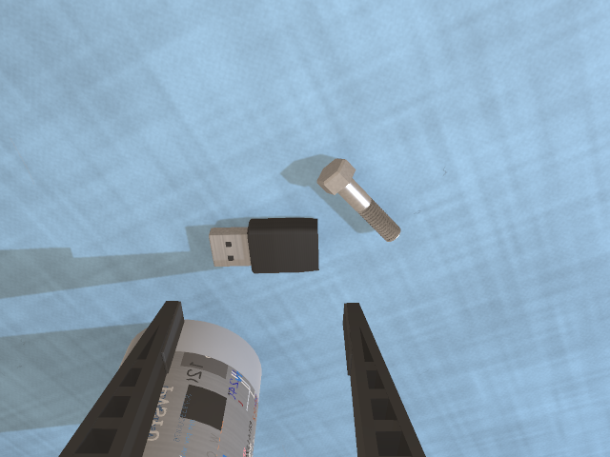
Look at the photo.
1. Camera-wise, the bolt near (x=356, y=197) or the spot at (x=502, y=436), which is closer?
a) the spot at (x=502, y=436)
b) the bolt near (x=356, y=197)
b)
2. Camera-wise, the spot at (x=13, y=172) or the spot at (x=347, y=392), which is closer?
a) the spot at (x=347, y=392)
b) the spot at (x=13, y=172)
b)
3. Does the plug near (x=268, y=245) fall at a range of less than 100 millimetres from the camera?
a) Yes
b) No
b)
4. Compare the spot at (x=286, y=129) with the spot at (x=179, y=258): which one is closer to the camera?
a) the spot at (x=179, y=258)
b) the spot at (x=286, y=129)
b)
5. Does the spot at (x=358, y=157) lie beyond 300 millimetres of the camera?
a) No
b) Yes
a)
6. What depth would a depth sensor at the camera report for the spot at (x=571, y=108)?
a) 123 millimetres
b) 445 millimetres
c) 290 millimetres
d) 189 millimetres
a)
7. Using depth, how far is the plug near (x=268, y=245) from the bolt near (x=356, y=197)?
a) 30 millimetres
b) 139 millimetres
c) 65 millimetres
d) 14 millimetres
a)
